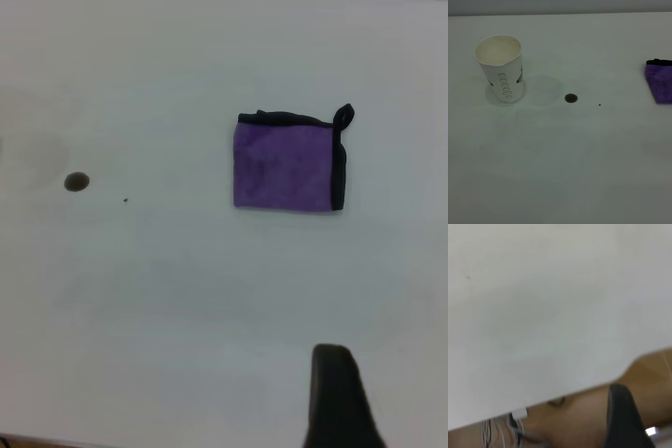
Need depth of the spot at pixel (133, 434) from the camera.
18.1 inches
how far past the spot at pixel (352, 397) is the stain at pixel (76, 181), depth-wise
19.9 inches
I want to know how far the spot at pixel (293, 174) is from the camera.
23.0 inches
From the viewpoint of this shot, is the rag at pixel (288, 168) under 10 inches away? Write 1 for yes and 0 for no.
0
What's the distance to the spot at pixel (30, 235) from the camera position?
22.5 inches
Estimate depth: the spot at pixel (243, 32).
28.0 inches
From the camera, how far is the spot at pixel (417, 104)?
24.7 inches
